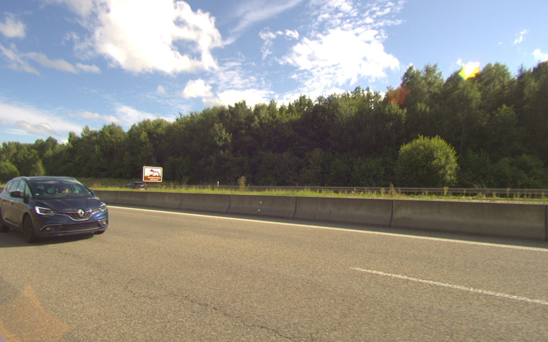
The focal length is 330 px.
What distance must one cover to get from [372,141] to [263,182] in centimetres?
1754

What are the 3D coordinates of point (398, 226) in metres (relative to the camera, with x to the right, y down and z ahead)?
(3.58, 1.57, 9.76)

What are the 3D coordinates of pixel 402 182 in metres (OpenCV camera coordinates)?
(14.36, 1.33, 37.81)

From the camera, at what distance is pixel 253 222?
11.6 meters

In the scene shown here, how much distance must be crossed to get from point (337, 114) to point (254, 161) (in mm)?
16649

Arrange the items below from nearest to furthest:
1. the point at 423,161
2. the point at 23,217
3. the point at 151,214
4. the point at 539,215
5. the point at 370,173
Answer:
the point at 539,215 < the point at 23,217 < the point at 151,214 < the point at 423,161 < the point at 370,173

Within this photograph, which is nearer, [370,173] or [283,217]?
[283,217]

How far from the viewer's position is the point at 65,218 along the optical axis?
32.5 feet

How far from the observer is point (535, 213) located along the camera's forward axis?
803cm

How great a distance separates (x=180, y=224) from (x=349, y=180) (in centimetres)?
3759

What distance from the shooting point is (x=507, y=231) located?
8.22m

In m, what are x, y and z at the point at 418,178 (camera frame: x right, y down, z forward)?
(15.28, 0.78, 35.81)

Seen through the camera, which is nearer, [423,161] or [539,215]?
[539,215]

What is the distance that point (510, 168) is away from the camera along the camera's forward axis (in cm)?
3635

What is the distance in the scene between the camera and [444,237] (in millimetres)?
8274

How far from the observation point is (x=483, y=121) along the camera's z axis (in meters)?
44.6

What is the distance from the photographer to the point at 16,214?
9.14 meters

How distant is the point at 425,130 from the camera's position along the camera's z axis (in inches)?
1837

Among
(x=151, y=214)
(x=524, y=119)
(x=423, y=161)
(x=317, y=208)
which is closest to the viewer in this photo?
(x=317, y=208)

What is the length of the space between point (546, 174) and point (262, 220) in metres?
37.9

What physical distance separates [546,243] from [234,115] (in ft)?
216

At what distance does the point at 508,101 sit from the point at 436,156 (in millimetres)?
21589

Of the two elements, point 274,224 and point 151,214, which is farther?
point 151,214
